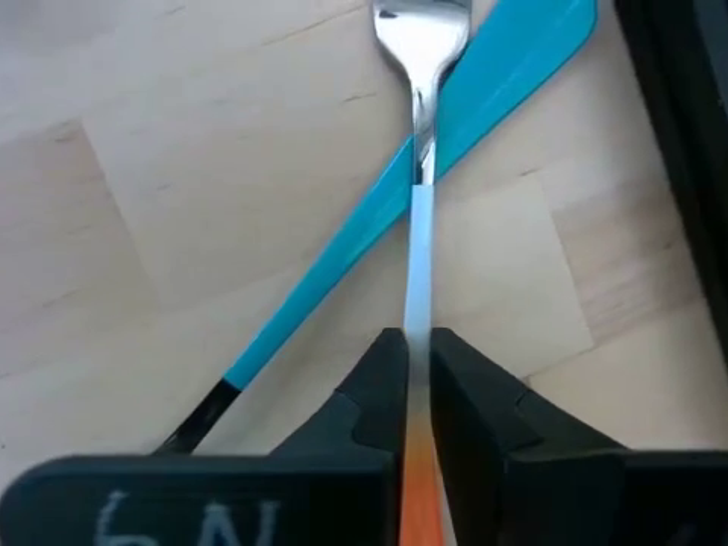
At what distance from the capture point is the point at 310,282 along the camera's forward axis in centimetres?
10.2

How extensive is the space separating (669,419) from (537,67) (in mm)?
88

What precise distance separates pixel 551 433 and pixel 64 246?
0.10 meters

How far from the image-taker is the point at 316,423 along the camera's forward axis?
0.07 meters

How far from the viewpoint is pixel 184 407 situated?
10.5 cm

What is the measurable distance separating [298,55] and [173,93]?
0.03 metres

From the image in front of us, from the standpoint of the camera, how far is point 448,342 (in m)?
0.10

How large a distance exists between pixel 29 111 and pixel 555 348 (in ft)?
0.39

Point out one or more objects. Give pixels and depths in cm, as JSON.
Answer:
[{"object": "red-orange-handled fork", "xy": [419, 181], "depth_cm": 10.1}, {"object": "silver shaft", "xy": [419, 310], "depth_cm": 10.5}, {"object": "orange handle", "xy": [417, 470], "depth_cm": 10.3}, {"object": "teal-handled utensil", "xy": [351, 260], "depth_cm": 10.2}]

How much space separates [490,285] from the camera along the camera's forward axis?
109 millimetres

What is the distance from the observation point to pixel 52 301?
0.10 m

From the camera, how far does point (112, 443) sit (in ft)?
0.34

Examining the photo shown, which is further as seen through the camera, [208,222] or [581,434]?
[208,222]

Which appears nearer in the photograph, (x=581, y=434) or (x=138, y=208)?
(x=581, y=434)

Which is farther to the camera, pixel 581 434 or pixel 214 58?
pixel 214 58

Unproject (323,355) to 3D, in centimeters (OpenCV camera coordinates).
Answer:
(-0.9, 1.8, 10.7)

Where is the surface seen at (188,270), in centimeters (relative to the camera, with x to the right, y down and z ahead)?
(-3.6, 0.0, 10.3)

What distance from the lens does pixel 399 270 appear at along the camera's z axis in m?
0.11
